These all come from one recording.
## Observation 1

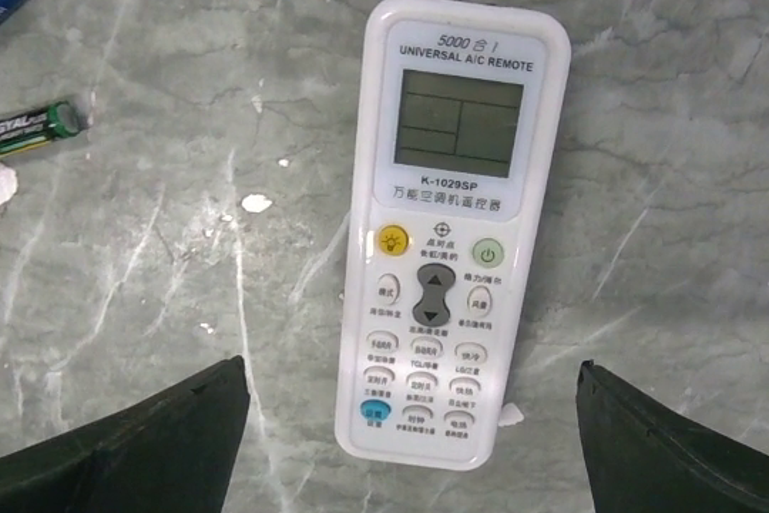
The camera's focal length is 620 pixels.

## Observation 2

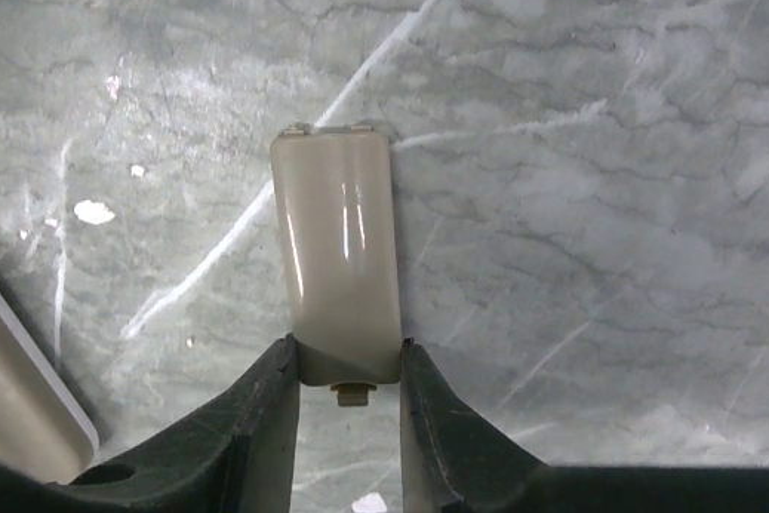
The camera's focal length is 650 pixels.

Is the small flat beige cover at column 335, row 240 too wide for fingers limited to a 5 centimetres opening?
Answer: No.
